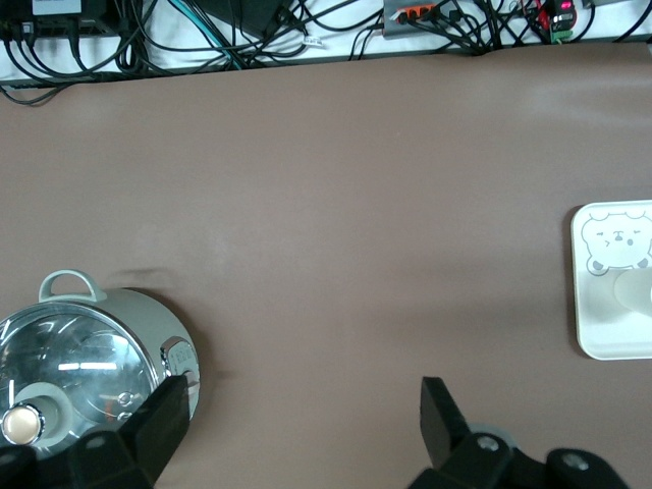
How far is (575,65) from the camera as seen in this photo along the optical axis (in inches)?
22.61

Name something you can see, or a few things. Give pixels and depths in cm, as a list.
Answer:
- tray (595, 340): 55.7 cm
- grey-green pot (96, 356): 51.7 cm

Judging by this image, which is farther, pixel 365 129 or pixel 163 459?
pixel 365 129

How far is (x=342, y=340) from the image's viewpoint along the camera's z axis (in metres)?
0.58

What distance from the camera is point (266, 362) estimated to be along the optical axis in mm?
586

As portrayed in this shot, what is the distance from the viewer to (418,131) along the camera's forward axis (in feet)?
1.91

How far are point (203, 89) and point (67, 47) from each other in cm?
23.2

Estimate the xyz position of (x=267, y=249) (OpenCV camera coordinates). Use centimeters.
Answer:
(-9.2, 0.0, 59.0)

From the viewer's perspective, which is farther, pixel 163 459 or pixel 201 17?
pixel 201 17

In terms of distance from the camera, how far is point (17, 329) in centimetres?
48.2

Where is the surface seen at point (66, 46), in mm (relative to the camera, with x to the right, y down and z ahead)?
(-414, -319, 618)

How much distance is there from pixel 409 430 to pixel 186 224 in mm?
448

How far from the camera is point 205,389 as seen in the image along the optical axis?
0.59 meters

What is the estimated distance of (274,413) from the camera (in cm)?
58.3

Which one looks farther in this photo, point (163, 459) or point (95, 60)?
point (95, 60)

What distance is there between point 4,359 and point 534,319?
70.1 cm

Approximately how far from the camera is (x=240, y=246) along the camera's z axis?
592mm

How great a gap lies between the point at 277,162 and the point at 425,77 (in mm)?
254
